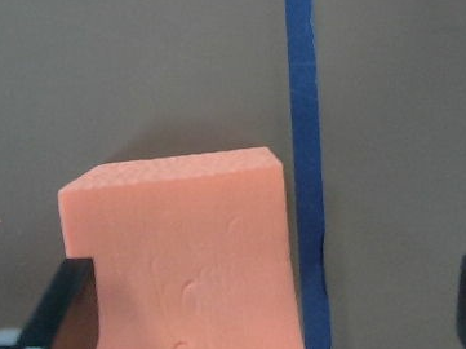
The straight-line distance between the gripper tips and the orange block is 2.7 cm.
